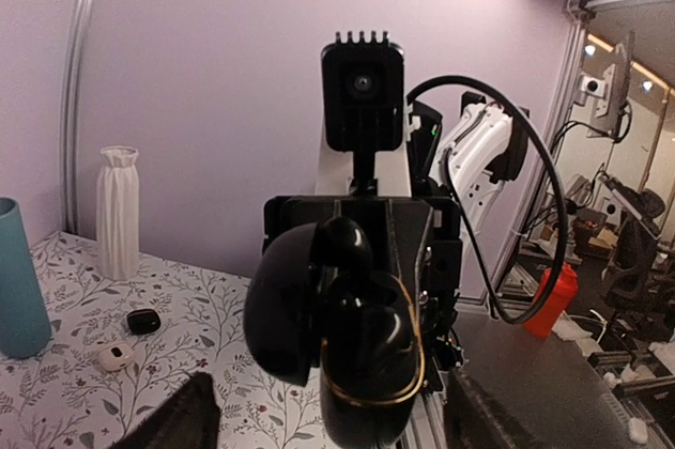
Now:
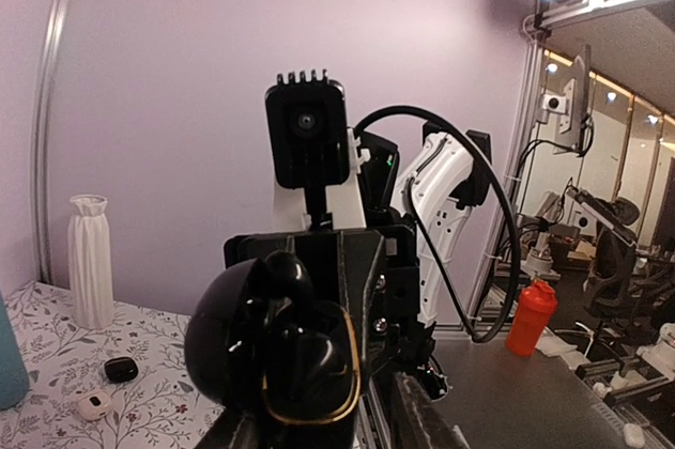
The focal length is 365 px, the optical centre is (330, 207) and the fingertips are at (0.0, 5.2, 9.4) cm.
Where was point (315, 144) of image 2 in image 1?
[370, 108]
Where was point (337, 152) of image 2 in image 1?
[393, 117]
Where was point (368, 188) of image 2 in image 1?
[415, 157]
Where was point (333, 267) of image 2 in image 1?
[382, 236]
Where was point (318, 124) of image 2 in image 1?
[374, 87]
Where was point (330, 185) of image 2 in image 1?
[381, 151]
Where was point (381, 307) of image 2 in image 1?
[425, 280]
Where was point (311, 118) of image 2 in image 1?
[368, 80]
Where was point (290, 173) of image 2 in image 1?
[342, 135]
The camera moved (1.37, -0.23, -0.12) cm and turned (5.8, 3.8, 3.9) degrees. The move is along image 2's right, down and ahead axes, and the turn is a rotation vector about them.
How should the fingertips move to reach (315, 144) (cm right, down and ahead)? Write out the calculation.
Match in image 1: (370, 108)
Lens distortion: too large to triangulate
Depth by eye: about 16.4 cm
Right of the camera = (x - centre x) * depth / focal length = (315 - 330) * 16.4 / 365 = -0.7 cm
Down from the camera = (y - centre y) * depth / focal length = (144 - 207) * 16.4 / 365 = -2.8 cm
Offset = (right, down, depth) - fingertips = (-0.7, -2.8, 16.4) - (0.0, 5.2, 9.4) = (-0.7, -8.0, 7.0) cm
Between the fingers? no
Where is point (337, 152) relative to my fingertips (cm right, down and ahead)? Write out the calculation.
Match in image 1: (393, 117)
Lens distortion: too large to triangulate
Depth by eye: about 16.6 cm
Right of the camera = (x - centre x) * depth / focal length = (337 - 330) * 16.6 / 365 = 0.3 cm
Down from the camera = (y - centre y) * depth / focal length = (152 - 207) * 16.6 / 365 = -2.5 cm
Offset = (right, down, depth) - fingertips = (0.3, -2.5, 16.6) - (0.0, 5.2, 9.4) = (0.3, -7.7, 7.2) cm
Between the fingers? no
